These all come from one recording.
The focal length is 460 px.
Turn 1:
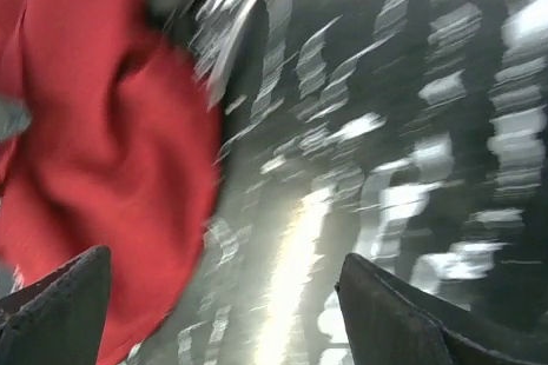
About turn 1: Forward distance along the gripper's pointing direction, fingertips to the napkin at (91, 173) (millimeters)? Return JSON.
{"answer_mm": 123}
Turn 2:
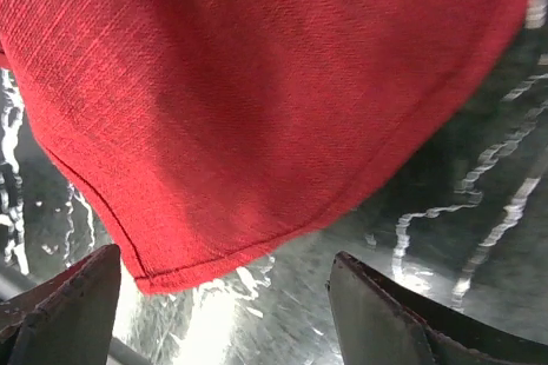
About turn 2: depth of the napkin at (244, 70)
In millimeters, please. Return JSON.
{"answer_mm": 146}
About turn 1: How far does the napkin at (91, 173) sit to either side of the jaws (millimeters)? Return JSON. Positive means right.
{"right_mm": -83}
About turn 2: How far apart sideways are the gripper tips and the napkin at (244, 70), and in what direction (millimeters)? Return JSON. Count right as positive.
{"right_mm": 8}
